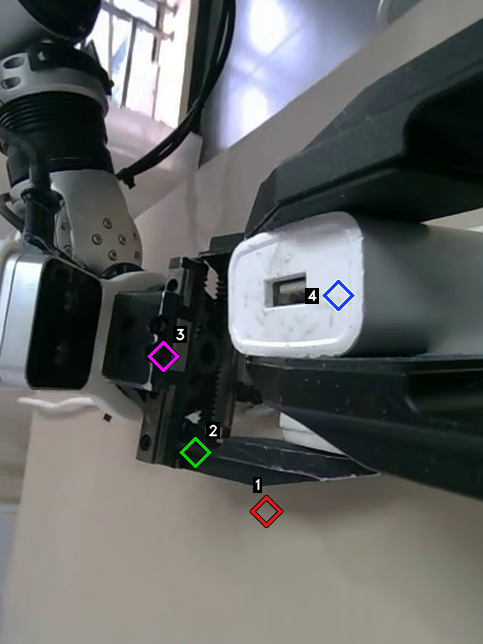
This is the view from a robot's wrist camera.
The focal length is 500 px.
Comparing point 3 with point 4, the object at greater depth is point 3.
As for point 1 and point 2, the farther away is point 1.
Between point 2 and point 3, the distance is 0.037 metres.
